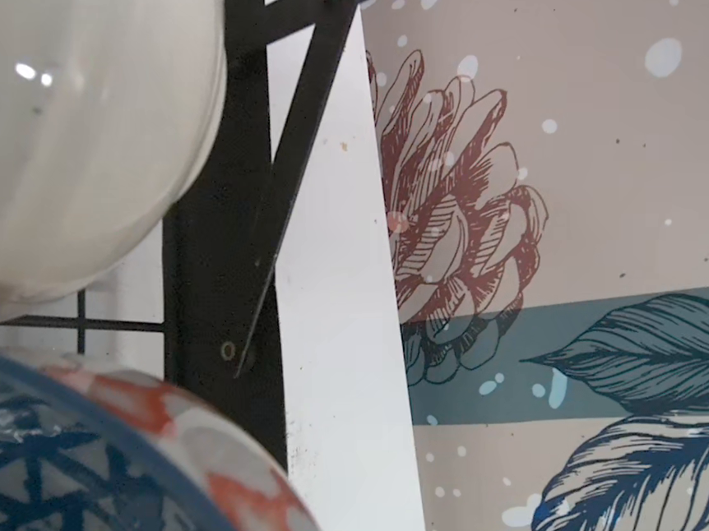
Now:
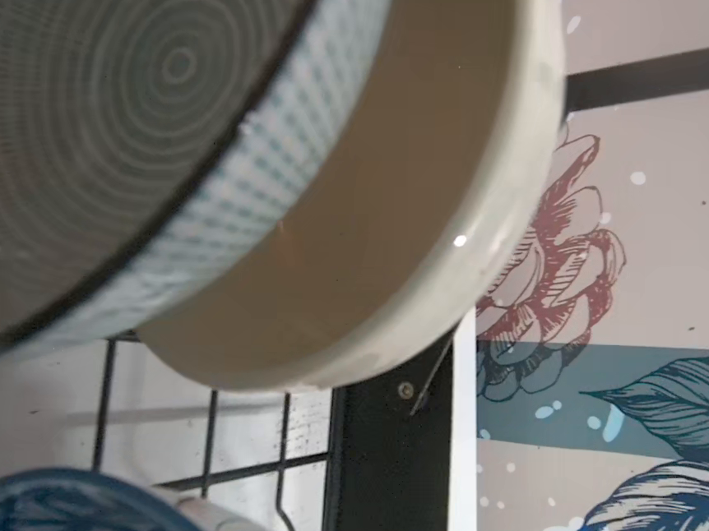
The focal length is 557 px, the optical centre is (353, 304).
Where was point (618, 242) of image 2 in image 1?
[538, 197]
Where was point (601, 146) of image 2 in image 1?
[509, 99]
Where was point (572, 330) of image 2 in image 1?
[504, 296]
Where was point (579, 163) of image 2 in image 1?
[489, 121]
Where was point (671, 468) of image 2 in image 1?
[622, 426]
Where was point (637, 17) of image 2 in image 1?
out of view
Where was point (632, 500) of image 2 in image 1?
[587, 467]
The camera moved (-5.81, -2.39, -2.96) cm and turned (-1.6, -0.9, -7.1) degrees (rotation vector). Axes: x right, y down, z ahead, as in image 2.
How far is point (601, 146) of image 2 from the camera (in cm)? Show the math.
Same point in image 1: (509, 99)
Lens distortion: small, but non-square pixels can throw off triangulation
Estimated depth: about 46.3 cm
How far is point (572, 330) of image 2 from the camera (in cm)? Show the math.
Same point in image 1: (504, 296)
Lens distortion: small
Corrected for the turn = (504, 296) rotated by (1.6, 0.9, 7.1) degrees = (514, 300)
Shift in x = 514 - 572 = -58 px
Pixels from centre = 514 - 353 = 161 px
Depth = (focal length * move right - pixels from centre * move ahead) / shift = (557 * (-5.81) - 161 * (-2.96)) / (-58) = (-3236.17 - (-476.56)) / (-58) = -2759.61 / (-58) = 47.6 cm
